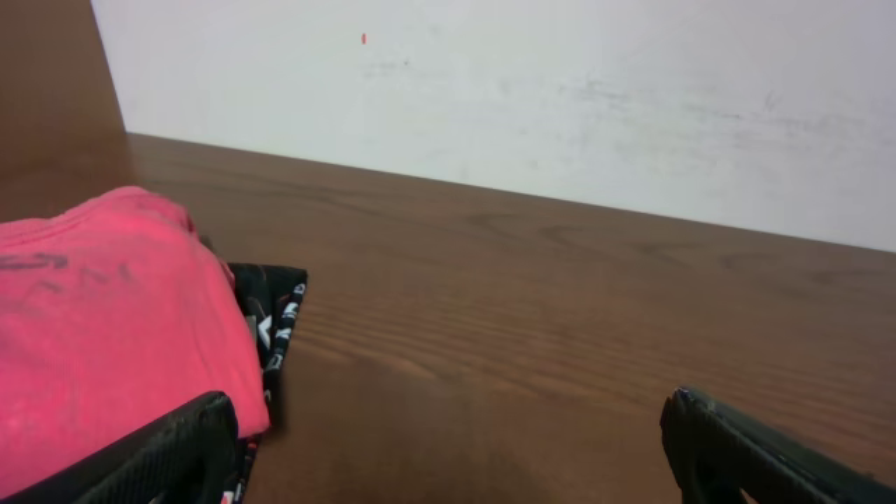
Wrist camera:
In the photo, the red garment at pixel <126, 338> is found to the left of the gripper.
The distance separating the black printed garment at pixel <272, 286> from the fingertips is 30.0 centimeters.
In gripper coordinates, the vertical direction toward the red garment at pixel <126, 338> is down.
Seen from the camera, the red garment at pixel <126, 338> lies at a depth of 22.7 centimeters.
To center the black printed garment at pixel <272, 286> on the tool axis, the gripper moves 14.2 centimeters left and 11.0 centimeters down.
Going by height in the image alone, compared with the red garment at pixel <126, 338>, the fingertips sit lower.
